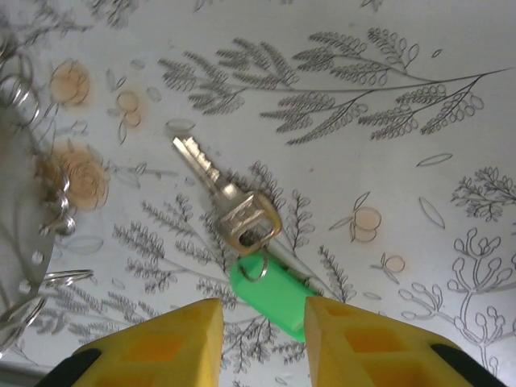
Question: How far should the end effector advance along its axis to be level with the green-tagged key at [276, 296] (centimetres)?
Answer: 2.7 cm

Question: sideways offset the green-tagged key at [276, 296] vs gripper
I need it in centimetres.
Answer: 0.6 cm to the right

